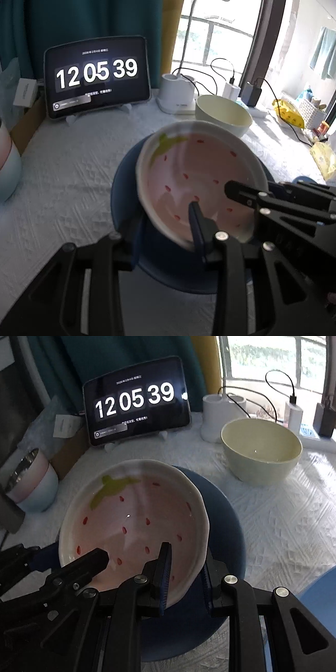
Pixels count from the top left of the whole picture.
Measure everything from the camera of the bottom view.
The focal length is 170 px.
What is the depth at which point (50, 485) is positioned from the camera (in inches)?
11.18

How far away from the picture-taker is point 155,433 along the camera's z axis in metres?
0.369

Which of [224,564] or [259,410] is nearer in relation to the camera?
[224,564]

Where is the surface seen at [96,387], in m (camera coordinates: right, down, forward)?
(-0.182, -0.281, 0.315)

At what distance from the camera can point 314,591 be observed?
98 millimetres

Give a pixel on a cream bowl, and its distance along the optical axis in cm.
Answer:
(261, 451), 24.3 cm

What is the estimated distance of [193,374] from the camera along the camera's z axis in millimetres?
291

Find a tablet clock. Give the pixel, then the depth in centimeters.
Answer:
(135,399), 32.4 centimeters

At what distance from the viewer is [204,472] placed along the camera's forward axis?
26.4 centimetres

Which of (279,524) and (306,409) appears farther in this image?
(306,409)

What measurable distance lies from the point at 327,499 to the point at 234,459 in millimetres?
169

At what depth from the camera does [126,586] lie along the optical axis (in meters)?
0.075

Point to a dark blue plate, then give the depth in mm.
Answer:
[228,532], 115 mm

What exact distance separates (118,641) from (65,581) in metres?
0.066

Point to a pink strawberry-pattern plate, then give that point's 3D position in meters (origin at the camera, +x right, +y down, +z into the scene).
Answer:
(137, 523), at (-0.031, 0.019, 0.166)

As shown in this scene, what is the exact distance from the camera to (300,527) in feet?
0.552

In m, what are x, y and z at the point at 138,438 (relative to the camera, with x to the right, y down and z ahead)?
(-0.070, -0.154, 0.375)

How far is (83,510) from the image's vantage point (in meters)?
0.144

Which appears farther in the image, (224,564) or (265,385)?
(265,385)

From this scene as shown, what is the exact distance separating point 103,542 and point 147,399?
314 mm

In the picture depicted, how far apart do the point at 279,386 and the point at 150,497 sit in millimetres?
1911
